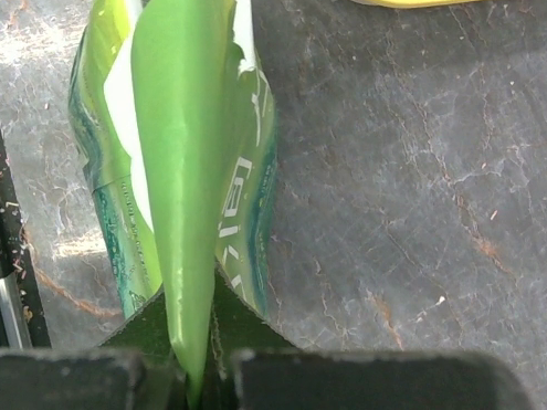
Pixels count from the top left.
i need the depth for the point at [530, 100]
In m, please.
0.420 meters

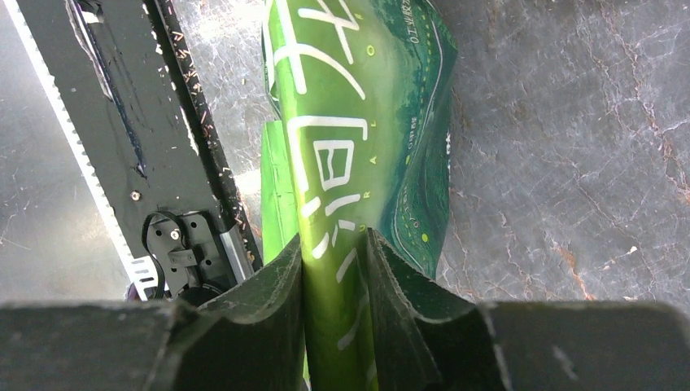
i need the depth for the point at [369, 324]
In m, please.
0.129 meters

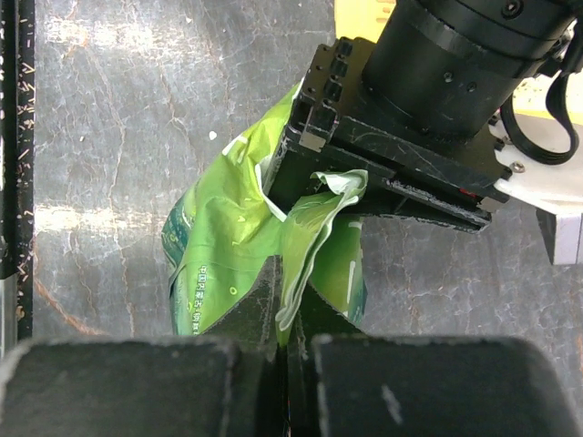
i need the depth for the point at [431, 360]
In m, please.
0.033 meters

